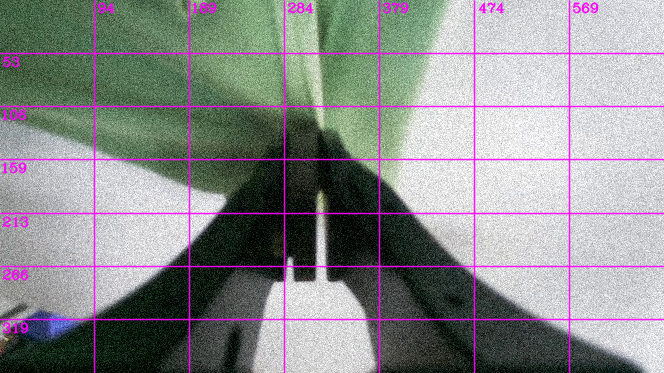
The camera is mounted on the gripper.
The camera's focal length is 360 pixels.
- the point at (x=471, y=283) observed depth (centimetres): 6.4
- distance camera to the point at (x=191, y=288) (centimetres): 6.0
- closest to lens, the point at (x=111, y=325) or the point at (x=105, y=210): point at (x=111, y=325)
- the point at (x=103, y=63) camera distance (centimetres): 14.1
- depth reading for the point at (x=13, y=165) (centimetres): 17.2
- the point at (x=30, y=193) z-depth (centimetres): 17.5
